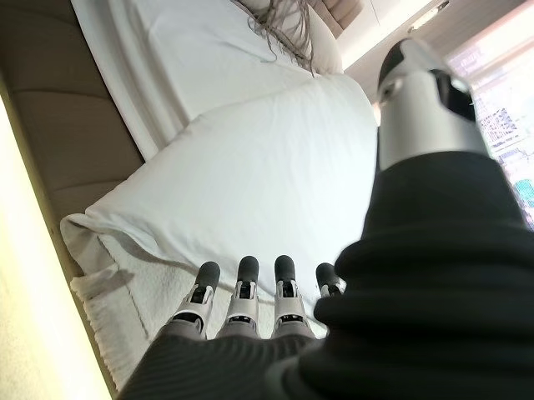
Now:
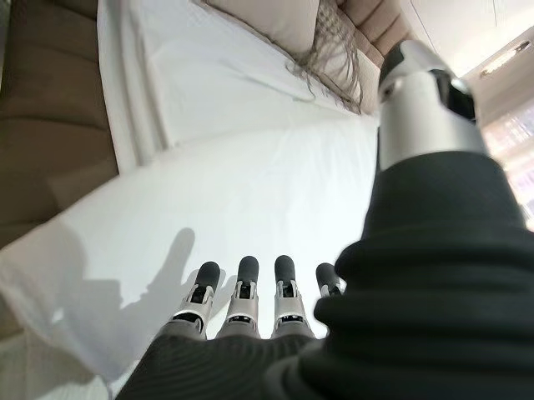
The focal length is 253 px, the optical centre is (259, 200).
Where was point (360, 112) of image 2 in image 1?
[311, 69]
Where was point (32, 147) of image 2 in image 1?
[58, 119]
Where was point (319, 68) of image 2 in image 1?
[276, 26]
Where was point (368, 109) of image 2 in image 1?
[317, 65]
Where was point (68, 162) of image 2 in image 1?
[91, 131]
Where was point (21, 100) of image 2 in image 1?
[29, 72]
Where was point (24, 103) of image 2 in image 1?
[34, 76]
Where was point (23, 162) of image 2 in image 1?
[56, 134]
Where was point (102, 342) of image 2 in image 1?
[203, 249]
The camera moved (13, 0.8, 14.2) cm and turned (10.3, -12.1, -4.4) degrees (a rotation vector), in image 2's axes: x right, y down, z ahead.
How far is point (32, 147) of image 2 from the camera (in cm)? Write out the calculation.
Same point in image 1: (58, 119)
Lens distortion: small
Without the rotation = (58, 119) rotated by (-10.3, 12.1, 4.4) degrees = (143, 163)
Shift in x = 143 - 32 = 111 px
Pixels from centre = 143 - 259 = -116 px
Depth = (focal length × move right - pixels from centre × move ahead) / shift = (253 × 13 - (-116) × 14.2) / 111 = (3289 - (-1647.2)) / 111 = 4936.2 / 111 = 44.5 cm
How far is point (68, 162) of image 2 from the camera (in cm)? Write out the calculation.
Same point in image 1: (91, 131)
Lens distortion: small
Without the rotation = (91, 131) rotated by (-10.3, 12.1, 4.4) degrees = (167, 174)
Shift in x = 167 - 68 = 99 px
Pixels from centre = 167 - 259 = -92 px
Depth = (focal length × move right - pixels from centre × move ahead) / shift = (253 × 13 - (-92) × 14.2) / 99 = (3289 - (-1306.4)) / 99 = 4595.4 / 99 = 46.4 cm
